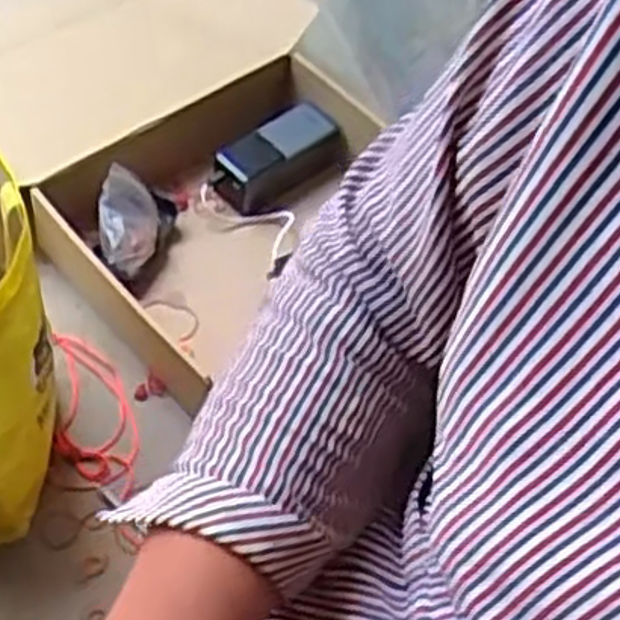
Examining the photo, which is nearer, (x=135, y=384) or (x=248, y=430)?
(x=248, y=430)

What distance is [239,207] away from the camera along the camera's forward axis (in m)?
1.007

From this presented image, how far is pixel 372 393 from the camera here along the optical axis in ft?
1.306

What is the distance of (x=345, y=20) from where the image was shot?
1.162m

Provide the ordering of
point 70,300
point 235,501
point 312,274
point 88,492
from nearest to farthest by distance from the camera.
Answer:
1. point 235,501
2. point 312,274
3. point 88,492
4. point 70,300

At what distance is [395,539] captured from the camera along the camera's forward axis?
0.422m

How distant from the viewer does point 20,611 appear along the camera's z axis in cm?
77.1

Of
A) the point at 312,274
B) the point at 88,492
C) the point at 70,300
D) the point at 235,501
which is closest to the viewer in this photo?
the point at 235,501

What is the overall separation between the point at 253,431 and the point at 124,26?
0.869 meters

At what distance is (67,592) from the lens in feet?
2.581

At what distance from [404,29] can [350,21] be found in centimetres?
13.0

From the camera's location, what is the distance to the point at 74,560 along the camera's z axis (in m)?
0.803

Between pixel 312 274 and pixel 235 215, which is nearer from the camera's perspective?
pixel 312 274

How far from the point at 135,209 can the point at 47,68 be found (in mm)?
260

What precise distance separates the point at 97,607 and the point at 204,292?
0.314 meters

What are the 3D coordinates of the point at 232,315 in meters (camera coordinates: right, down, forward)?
(-0.072, 0.005, 0.949)

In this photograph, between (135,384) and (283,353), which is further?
(135,384)

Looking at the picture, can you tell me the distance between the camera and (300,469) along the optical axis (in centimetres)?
37.9

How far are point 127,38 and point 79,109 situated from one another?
95mm

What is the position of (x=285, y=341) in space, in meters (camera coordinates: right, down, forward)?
(-0.010, 0.012, 0.403)

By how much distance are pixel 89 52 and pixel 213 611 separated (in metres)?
0.904

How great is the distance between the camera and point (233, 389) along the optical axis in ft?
1.299

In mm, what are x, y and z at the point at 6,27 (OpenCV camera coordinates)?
(-314, -291, 1071)
